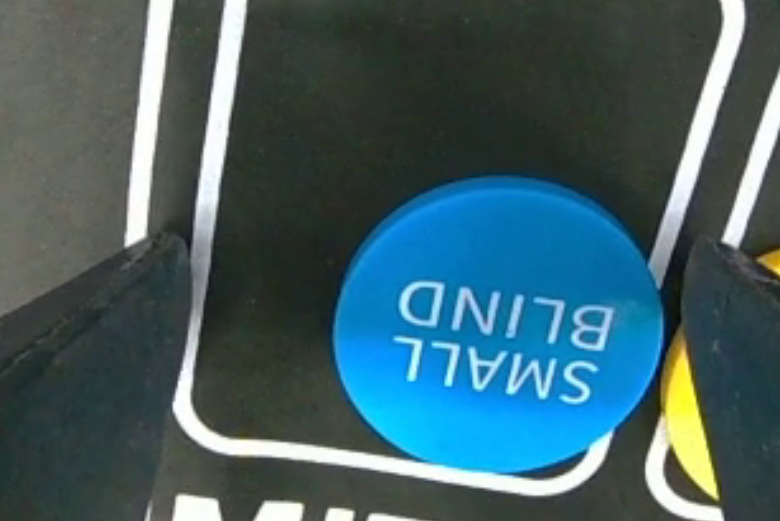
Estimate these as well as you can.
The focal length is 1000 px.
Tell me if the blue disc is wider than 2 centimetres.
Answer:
Yes
